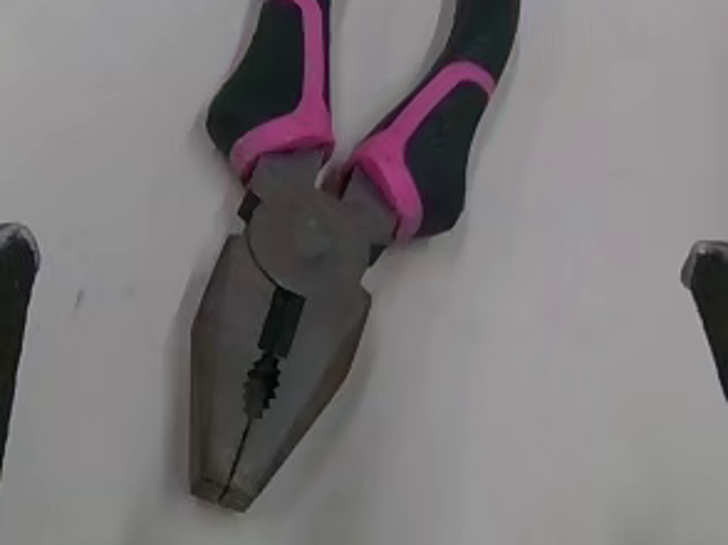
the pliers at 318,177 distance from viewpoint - 7.3 in
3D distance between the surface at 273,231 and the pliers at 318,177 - 1.0 in
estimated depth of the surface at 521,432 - 6.9 in
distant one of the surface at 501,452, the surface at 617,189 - The surface at 617,189
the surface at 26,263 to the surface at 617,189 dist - 5.8 in
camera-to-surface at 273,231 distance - 6.4 in
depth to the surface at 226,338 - 6.0 in
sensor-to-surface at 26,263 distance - 3.9 in
